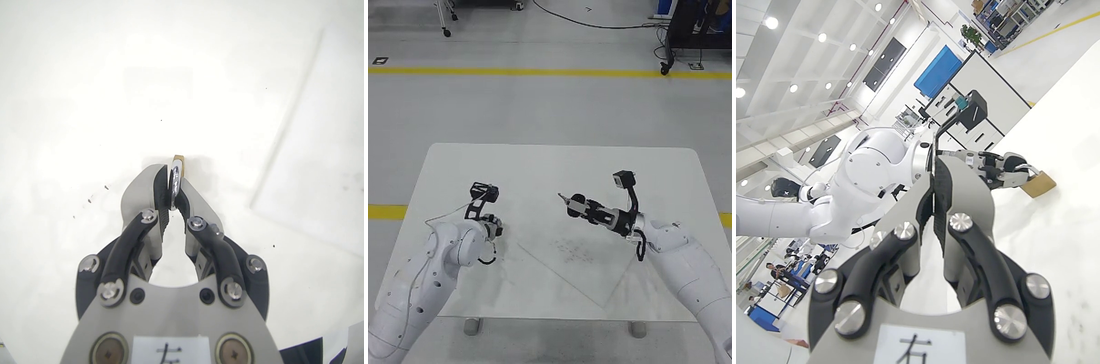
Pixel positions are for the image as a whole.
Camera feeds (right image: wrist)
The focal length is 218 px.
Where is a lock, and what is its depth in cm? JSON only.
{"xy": [1040, 185], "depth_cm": 34.1}
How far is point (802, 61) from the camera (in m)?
4.567
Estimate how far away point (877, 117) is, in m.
6.126
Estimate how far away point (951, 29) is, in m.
5.933
